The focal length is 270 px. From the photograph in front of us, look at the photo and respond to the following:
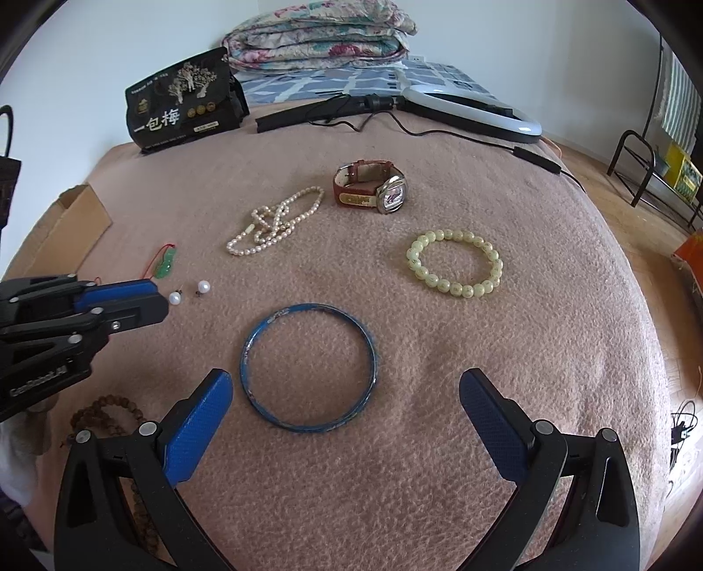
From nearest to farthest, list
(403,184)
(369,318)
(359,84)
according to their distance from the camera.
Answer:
(369,318), (403,184), (359,84)

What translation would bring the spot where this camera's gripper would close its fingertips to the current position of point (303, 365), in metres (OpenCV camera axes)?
(-0.023, 0.000, 0.003)

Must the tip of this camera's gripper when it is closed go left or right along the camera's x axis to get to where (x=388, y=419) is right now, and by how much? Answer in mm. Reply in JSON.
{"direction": "right", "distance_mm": 18}

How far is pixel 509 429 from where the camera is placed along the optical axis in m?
0.065

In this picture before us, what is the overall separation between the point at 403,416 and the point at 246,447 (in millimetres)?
77

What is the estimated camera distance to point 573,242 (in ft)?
0.560

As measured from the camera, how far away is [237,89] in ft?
1.078

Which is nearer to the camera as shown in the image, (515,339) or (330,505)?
(330,505)

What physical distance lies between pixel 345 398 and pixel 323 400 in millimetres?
11

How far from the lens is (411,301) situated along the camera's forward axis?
0.490ft

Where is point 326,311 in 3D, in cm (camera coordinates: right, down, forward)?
(-1.1, 1.1, 14.9)

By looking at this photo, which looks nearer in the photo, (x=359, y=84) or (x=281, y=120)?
(x=281, y=120)

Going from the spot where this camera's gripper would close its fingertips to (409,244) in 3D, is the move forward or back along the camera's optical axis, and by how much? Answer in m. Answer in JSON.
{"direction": "forward", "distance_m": 0.046}

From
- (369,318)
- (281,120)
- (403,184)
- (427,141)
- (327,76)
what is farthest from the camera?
(327,76)

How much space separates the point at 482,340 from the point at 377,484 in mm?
91

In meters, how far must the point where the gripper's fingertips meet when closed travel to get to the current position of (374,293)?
0.046

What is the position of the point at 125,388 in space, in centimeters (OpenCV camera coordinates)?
(-14.3, 6.3, 12.3)

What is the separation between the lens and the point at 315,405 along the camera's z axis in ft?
0.394

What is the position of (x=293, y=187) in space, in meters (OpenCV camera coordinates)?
(-0.047, -0.093, 0.225)

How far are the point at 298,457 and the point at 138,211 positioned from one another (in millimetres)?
315

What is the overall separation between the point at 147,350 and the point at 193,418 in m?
0.102

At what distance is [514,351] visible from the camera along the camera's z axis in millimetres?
126

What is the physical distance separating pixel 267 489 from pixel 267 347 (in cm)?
7.4

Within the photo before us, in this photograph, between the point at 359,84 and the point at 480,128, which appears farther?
the point at 359,84

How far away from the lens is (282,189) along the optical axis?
0.739ft

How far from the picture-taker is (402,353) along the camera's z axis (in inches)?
5.23

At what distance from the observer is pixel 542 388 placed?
4.42 inches
